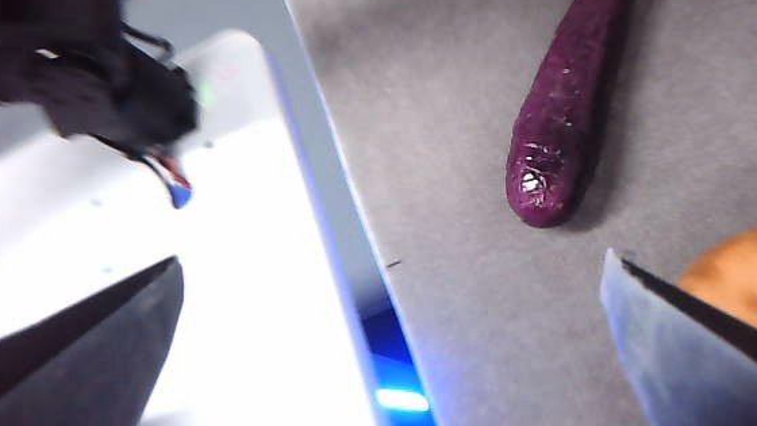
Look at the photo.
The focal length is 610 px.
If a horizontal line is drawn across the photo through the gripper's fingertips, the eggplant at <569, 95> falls above it.
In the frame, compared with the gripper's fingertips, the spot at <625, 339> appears lower.
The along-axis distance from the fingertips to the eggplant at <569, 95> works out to 18 centimetres.
